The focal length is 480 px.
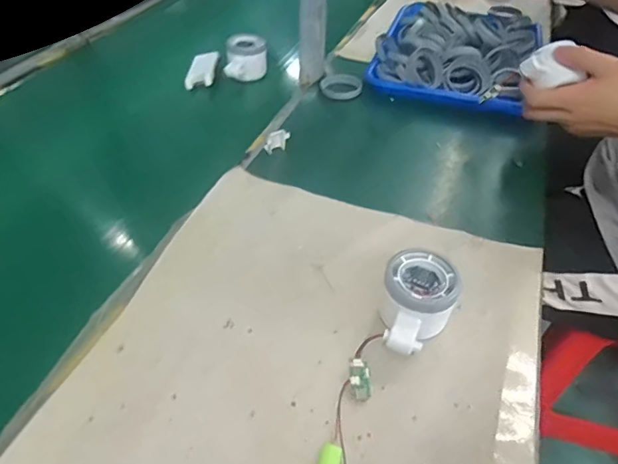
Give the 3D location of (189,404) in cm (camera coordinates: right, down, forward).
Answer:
(-8.7, 12.5, 34.6)

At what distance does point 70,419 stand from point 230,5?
52.00 inches

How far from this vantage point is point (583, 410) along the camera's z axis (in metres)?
1.235

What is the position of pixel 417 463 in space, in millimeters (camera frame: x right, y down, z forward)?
(73, 156, 321)

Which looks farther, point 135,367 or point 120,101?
point 120,101

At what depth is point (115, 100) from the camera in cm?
91.4

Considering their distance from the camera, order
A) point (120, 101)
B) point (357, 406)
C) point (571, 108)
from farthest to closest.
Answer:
point (120, 101), point (571, 108), point (357, 406)

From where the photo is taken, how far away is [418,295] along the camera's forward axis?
36.5 centimetres

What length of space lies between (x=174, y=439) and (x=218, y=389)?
45mm

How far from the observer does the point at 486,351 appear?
0.388 m

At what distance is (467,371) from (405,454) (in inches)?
3.44

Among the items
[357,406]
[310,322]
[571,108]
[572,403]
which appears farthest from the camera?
[572,403]

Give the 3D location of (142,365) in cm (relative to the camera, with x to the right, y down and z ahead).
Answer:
(-12.8, 10.3, 36.6)

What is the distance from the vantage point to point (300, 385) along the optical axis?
35.9 centimetres

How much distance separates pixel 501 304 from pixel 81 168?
765 millimetres

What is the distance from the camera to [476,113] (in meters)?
0.638

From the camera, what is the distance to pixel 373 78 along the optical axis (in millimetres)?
699

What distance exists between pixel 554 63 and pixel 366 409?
0.464m

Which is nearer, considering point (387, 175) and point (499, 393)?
point (499, 393)

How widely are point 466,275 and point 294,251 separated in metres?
0.163

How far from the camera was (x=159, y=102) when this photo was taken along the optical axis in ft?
3.293

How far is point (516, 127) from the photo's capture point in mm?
619
